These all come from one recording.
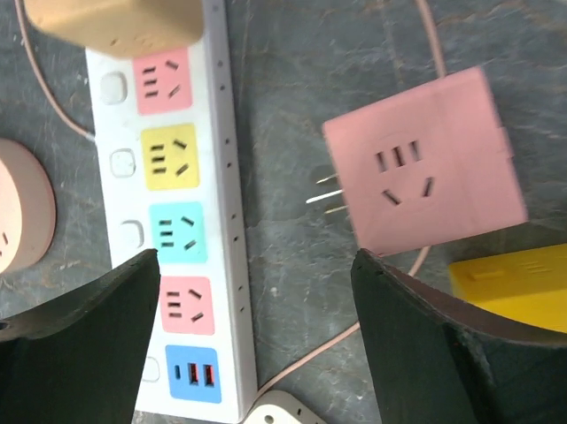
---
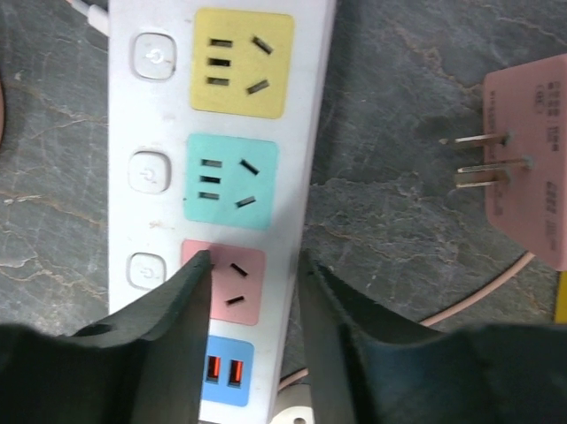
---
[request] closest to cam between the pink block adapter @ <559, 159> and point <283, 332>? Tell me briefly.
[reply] The pink block adapter @ <559, 159> is closer to the camera.
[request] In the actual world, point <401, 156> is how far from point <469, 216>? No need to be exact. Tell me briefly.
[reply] Somewhere around 4 centimeters.
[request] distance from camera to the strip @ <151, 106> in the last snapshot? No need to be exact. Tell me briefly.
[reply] About 14 centimeters from the camera.
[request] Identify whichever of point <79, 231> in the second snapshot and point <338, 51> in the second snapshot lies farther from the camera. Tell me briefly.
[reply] Point <79, 231> in the second snapshot.
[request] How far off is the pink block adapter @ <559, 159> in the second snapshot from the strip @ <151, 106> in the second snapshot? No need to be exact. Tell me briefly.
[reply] Estimated: 13 centimeters.
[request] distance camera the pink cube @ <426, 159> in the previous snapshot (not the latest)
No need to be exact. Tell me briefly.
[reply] The camera is 14 centimeters from the pink cube @ <426, 159> in the previous snapshot (not the latest).
